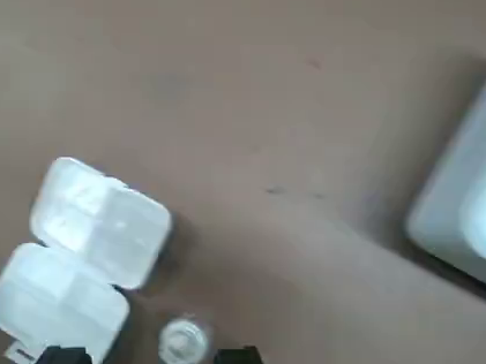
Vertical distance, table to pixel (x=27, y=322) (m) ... 0.020
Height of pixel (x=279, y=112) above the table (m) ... 0.000
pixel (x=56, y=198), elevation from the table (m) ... 0.016
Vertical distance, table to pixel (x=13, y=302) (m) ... 0.019
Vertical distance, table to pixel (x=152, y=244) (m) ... 0.022
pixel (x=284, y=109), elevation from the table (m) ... 0.000
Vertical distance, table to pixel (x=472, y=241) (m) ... 0.112
